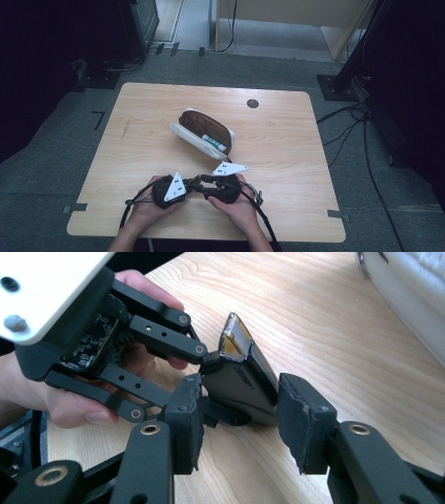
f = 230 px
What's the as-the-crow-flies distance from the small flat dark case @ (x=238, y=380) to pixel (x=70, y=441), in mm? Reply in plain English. About 177 mm, straight-line.
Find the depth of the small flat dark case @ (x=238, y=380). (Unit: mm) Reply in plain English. Somewhere near 103 mm.
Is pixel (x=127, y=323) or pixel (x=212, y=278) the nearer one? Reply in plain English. Pixel (x=127, y=323), I think.
